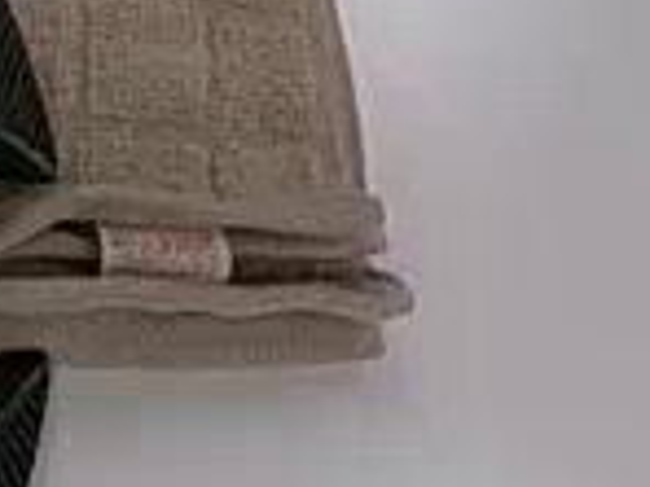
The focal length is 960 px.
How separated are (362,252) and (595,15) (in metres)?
0.14

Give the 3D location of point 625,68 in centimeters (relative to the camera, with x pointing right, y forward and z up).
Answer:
(10.4, 32.7, 6.1)

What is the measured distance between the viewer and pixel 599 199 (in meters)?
0.30

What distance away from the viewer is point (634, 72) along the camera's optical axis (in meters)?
0.33

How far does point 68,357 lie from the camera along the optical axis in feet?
0.69

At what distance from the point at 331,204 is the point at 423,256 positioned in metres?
0.03

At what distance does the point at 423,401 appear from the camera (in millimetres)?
246

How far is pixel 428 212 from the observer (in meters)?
0.27

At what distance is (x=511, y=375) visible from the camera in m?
0.26

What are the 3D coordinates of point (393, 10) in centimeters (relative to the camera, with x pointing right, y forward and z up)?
(2.0, 28.2, 6.8)

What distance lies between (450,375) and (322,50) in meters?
0.10

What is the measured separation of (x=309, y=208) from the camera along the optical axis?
0.790 feet

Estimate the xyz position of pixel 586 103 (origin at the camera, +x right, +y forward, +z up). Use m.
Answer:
(0.086, 0.311, 0.046)

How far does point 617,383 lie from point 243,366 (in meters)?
0.12

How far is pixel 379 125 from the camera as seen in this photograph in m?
0.27

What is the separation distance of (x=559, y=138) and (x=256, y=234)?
11.8 cm

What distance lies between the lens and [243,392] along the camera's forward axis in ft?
0.74

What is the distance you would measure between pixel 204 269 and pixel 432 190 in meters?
0.08
